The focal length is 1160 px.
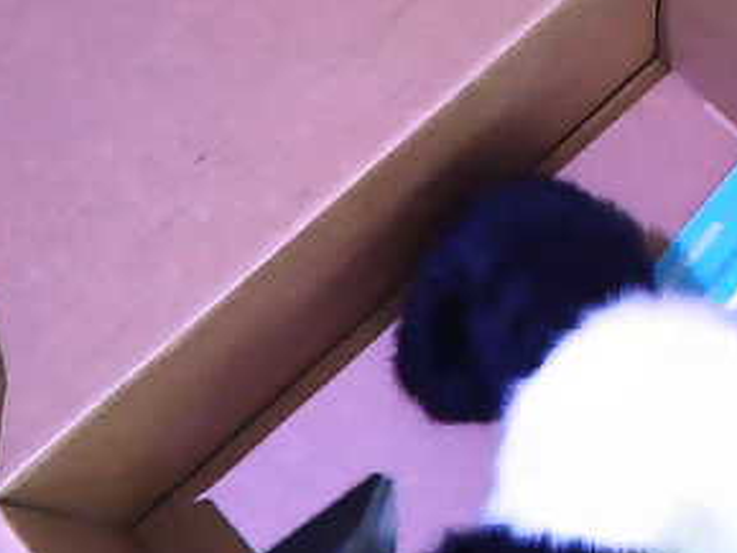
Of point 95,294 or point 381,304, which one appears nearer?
point 95,294

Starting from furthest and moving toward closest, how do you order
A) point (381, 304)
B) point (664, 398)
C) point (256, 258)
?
point (381, 304) → point (256, 258) → point (664, 398)

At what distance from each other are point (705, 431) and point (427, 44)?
115 millimetres

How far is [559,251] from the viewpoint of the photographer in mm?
274

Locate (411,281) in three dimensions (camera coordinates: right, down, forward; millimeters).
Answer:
(12, 1, 333)

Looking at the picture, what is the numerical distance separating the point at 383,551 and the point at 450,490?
192mm

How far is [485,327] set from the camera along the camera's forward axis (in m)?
0.28

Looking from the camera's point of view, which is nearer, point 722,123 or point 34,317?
point 34,317

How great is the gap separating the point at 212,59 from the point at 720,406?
0.16 metres

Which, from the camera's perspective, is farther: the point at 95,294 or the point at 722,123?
the point at 722,123

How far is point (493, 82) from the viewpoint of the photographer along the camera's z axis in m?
0.28

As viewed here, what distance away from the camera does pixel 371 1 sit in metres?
0.30

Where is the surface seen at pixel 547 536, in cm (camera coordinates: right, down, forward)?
(3.6, 5.2, 23.1)

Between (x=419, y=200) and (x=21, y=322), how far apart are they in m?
0.10

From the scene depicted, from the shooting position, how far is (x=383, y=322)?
33.0cm

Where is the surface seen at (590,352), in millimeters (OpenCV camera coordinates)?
(49, 17, 252)

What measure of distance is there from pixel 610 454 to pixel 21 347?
5.36 inches

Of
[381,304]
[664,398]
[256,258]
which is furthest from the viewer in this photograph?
[381,304]

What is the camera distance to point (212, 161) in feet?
0.95

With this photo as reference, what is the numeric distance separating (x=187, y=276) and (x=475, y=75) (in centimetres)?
8.1

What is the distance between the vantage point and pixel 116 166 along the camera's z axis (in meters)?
0.30

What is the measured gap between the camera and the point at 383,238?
0.990 ft

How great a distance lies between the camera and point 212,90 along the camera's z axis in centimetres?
30.0
